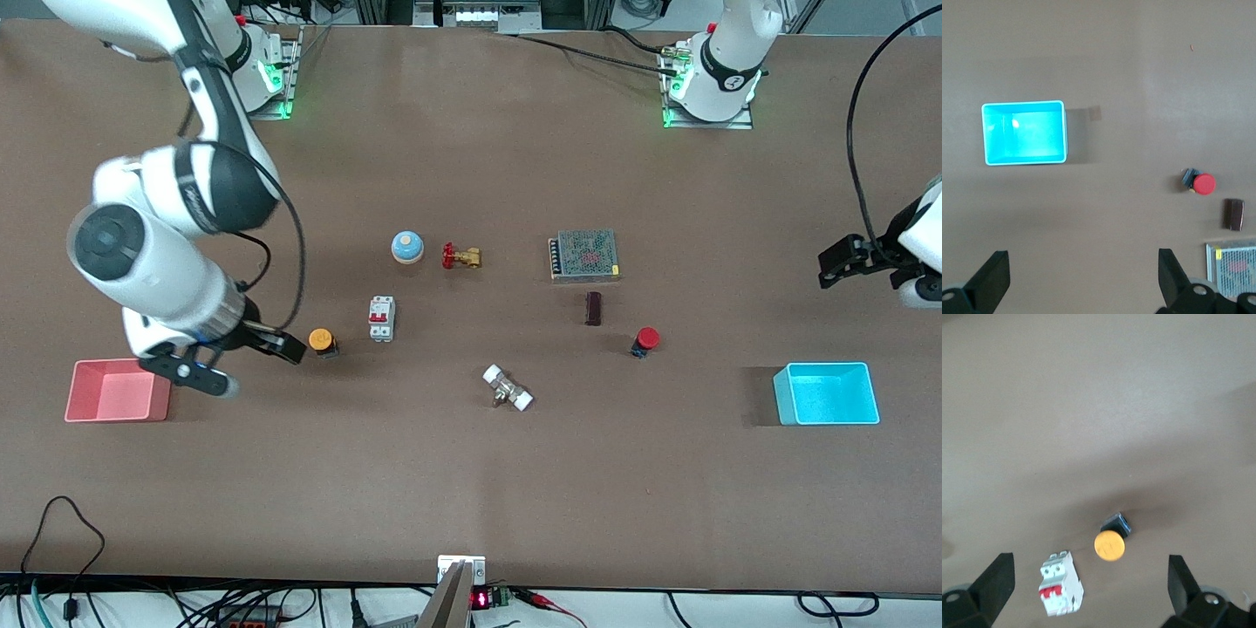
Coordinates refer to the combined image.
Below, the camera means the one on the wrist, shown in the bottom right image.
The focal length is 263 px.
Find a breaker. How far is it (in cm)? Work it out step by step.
Pixel: (1060, 593)
Edge pixels: (1049, 557), (1068, 613)
Size in the image = √((1068 - 1049)² + (613 - 557)²) = 59 px
Actual size ≈ 8.3 cm
Depth = focal length · actual size / size in the image = 263 · 8.3 / 59 = 37.0 cm
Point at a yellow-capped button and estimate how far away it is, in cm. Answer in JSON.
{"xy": [1109, 544], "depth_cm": 33.3}
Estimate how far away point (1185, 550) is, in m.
0.406
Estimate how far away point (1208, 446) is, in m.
0.384
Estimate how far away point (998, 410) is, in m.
0.402
